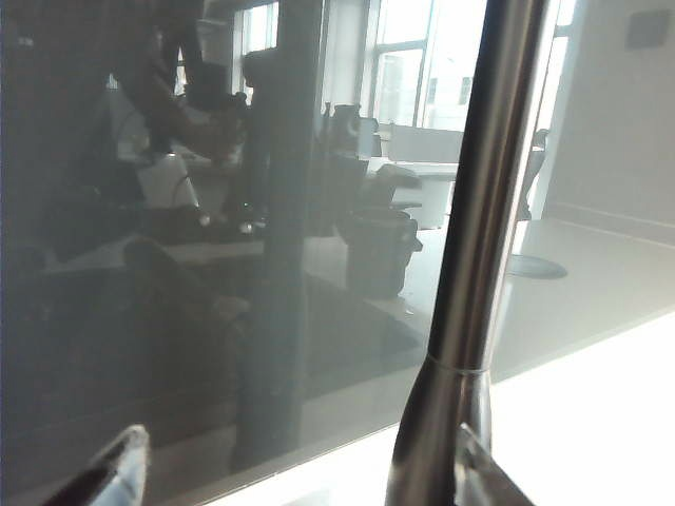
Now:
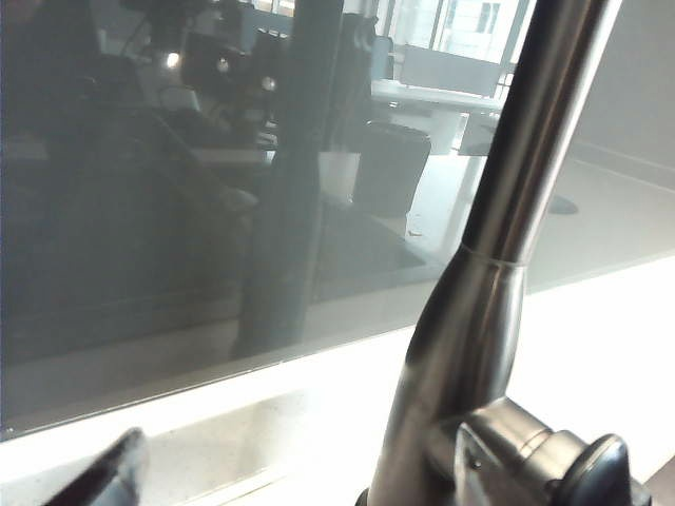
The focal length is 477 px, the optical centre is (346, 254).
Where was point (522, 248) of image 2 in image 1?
[482, 355]
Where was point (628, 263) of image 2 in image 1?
[618, 327]
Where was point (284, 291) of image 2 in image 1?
[274, 403]
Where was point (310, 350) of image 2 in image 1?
[305, 456]
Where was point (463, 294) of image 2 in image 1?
[435, 402]
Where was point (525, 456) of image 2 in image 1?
out of view
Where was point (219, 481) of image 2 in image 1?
out of view
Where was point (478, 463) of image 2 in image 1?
on the gripper
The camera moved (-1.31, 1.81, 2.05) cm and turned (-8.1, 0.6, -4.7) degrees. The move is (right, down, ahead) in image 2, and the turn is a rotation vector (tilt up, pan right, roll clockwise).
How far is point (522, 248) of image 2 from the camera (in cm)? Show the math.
Match in image 1: (482, 355)
Lens distortion: small
Corrected for the turn = (482, 355) rotated by (8.1, -0.6, 4.7) degrees = (468, 296)
Shift in x = 468 - 522 = -54 px
Pixels from centre = 468 - 346 = 122 px
Depth = (focal length * move right - pixels from centre * move ahead) / shift = (477 * (-1.31) - 122 * 2.05) / (-54) = (-624.87 - 250.1) / (-54) = -874.97 / (-54) = 16.2 cm
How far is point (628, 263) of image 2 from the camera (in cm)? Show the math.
Match in image 1: (618, 327)
Lens distortion: small
Corrected for the turn = (618, 327) rotated by (8.1, -0.6, 4.7) degrees = (604, 280)
Shift in x = 604 - 628 = -24 px
Pixels from centre = 604 - 346 = 258 px
Depth = (focal length * move right - pixels from centre * move ahead) / shift = (477 * (-1.31) - 258 * 2.05) / (-24) = (-624.87 - 528.9) / (-24) = -1153.77 / (-24) = 48.1 cm
